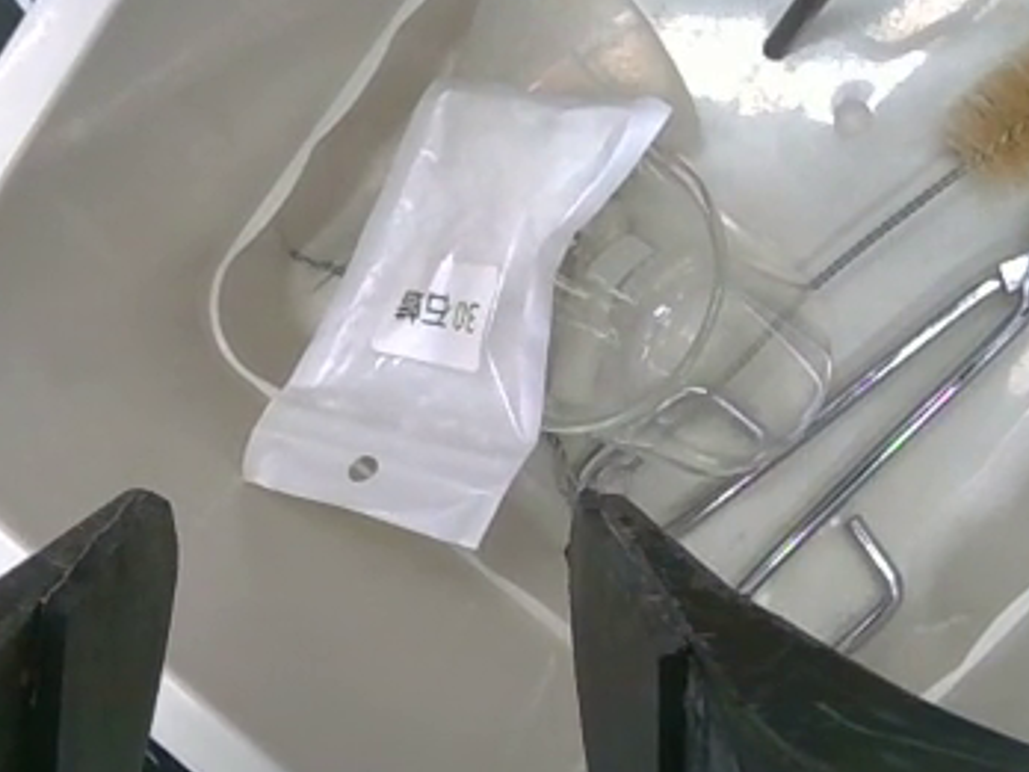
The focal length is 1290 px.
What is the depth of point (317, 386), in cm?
24.5
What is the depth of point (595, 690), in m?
0.121
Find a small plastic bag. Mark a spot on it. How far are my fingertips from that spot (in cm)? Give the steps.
Where the fingertips would meet: pixel (363, 520), depth ~ 14.9 cm
Small plastic bag: pixel (397, 430), depth ~ 23.4 cm
Forward = object depth - fingertip depth = 23.4 - 14.9 = 8.5 cm
Right of the fingertips ~ 0.2 cm
Down from the fingertips ~ -0.6 cm
Total distance = sqrt(forward**2 + right**2 + down**2) = sqrt(8.5**2 + 0.2**2 + (-0.6)**2) = 8.5 cm
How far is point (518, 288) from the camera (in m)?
0.234
